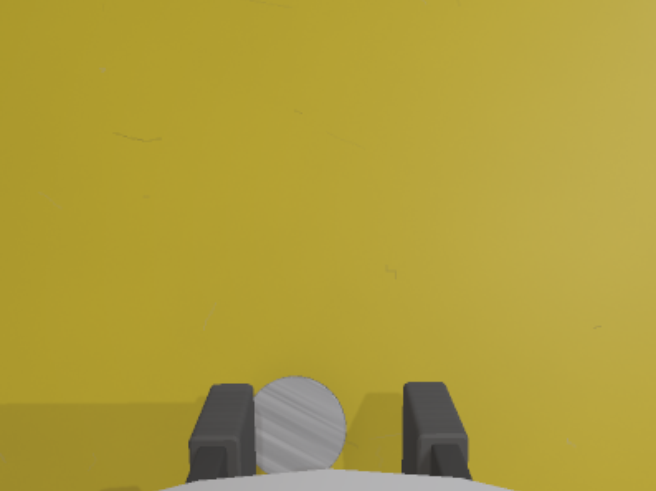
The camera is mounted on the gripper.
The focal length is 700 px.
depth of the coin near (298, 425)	15.3 centimeters
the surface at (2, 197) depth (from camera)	17.0 centimeters
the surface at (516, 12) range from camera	16.2 centimeters
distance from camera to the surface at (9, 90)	17.3 centimeters
